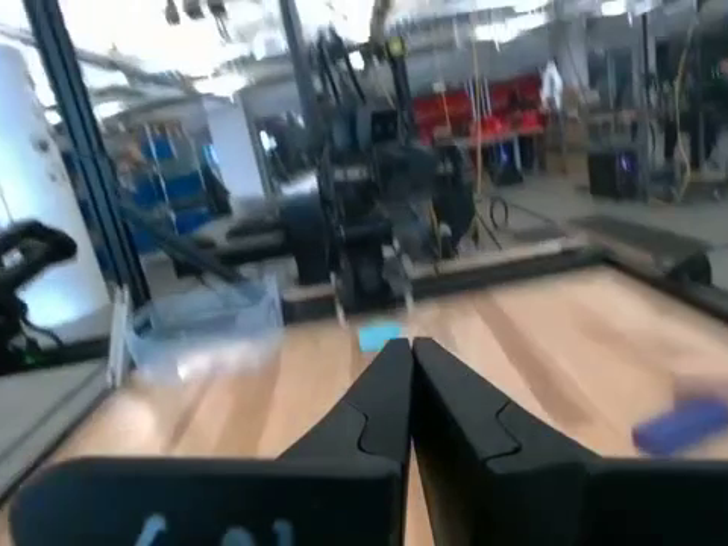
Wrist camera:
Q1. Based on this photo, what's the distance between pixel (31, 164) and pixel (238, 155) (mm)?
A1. Somewhere around 1560 mm.

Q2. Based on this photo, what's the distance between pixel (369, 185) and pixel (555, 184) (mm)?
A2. Somewhere around 5041 mm.

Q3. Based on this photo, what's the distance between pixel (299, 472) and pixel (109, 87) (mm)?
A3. Somewhere around 4921 mm.

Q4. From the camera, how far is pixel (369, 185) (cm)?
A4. I'd estimate 57.6 cm.

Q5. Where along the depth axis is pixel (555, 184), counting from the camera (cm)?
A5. Around 513.5 cm.

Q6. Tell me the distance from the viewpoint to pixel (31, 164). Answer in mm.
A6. About 3676 mm.

